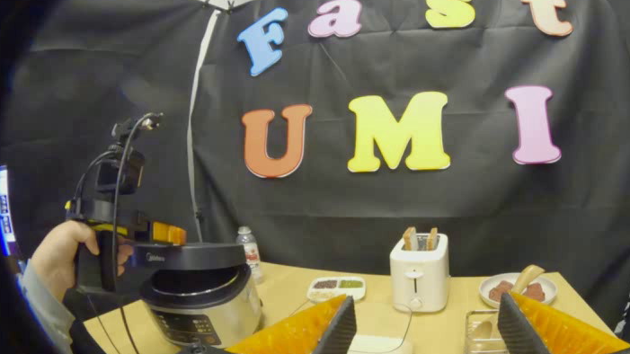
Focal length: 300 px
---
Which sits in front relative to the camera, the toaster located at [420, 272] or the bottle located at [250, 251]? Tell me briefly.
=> Should be the toaster.
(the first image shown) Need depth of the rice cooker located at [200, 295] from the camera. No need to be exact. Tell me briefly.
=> Its depth is about 0.42m.
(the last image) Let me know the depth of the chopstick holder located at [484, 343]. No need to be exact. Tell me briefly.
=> Roughly 0.32m from the viewpoint.
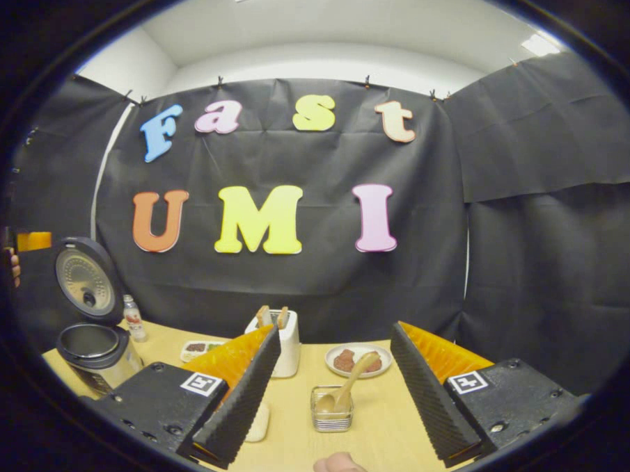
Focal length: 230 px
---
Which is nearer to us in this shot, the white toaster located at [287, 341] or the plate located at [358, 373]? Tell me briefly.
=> Closer: the plate
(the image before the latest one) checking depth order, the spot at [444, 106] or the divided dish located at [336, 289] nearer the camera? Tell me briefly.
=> The divided dish located at [336, 289].
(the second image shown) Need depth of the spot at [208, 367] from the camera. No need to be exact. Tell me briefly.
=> Around 0.08m.
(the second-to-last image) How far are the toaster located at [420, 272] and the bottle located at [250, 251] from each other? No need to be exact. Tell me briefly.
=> I get 0.52m.
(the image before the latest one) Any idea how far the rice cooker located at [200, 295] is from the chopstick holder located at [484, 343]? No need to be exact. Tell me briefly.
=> Estimated: 0.47m.
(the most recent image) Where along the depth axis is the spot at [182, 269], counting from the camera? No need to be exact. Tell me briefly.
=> Somewhere near 0.82m.
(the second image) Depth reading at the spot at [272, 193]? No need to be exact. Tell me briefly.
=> The camera is 0.91m from the spot at [272, 193].
